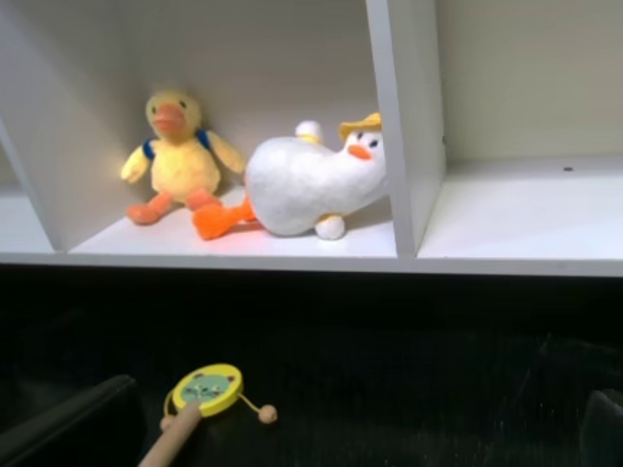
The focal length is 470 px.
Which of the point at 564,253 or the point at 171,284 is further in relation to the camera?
the point at 171,284

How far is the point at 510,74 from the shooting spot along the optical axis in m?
0.425

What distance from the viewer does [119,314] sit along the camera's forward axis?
0.516 m

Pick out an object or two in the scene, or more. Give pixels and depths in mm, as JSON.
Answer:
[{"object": "rattle", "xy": [205, 399], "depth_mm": 346}]

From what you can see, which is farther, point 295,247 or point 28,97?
point 28,97

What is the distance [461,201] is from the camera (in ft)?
1.266

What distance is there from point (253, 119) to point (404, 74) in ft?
0.818

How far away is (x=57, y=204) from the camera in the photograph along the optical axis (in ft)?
1.439

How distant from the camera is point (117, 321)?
50.4 cm

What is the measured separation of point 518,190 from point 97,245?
37.2cm

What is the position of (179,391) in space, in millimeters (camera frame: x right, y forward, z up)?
(-96, 360, -117)

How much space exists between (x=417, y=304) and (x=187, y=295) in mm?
249

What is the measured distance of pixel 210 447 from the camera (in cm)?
32.3

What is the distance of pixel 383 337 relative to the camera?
0.388 m

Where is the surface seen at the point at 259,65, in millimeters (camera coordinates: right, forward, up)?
(-50, 484, 167)

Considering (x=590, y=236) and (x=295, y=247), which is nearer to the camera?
(x=590, y=236)

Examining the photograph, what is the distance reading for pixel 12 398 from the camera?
426 millimetres

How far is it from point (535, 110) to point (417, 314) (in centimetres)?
22.6
